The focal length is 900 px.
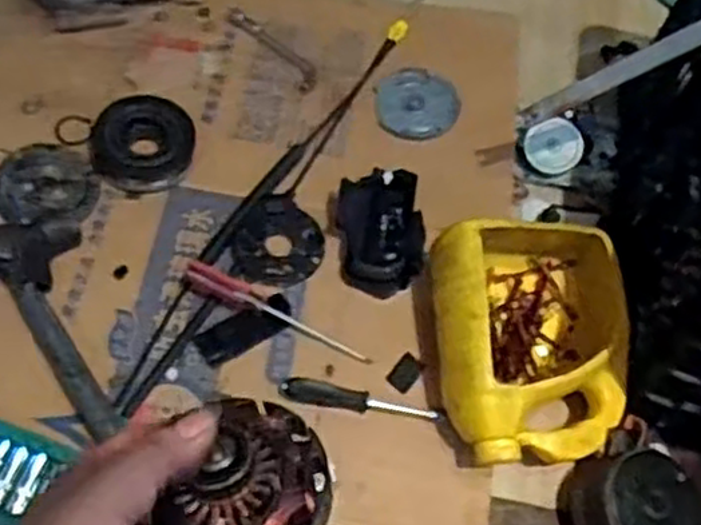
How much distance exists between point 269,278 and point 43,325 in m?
0.222

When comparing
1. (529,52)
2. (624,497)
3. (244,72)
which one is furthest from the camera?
(529,52)

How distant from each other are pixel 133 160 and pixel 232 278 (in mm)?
193

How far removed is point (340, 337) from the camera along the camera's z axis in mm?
894

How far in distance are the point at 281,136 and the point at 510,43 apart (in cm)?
32.0

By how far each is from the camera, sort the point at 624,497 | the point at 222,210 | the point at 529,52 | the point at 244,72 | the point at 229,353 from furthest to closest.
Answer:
the point at 529,52
the point at 244,72
the point at 222,210
the point at 229,353
the point at 624,497

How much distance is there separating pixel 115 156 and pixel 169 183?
2.49 inches

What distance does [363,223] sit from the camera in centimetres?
90.8

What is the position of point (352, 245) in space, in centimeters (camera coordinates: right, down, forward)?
(0.2, -1.8, 91.1)

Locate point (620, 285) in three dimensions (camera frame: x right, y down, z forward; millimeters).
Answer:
(261, 22, 867)

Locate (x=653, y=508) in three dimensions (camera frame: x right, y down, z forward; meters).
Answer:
(0.262, 0.213, 0.776)

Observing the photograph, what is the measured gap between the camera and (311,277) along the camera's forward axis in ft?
3.022

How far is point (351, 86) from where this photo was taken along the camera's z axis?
3.513 ft

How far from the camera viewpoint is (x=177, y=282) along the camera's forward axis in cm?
90.8

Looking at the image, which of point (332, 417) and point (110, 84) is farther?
point (110, 84)

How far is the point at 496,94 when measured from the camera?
1.063 meters

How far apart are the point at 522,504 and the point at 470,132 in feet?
1.405

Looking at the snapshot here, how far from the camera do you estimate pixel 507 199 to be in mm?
1017

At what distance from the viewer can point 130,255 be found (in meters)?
0.928

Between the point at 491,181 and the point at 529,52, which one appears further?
the point at 529,52

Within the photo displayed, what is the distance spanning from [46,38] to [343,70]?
353 mm

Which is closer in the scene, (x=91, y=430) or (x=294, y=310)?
(x=91, y=430)

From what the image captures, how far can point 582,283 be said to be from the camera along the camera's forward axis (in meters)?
0.930
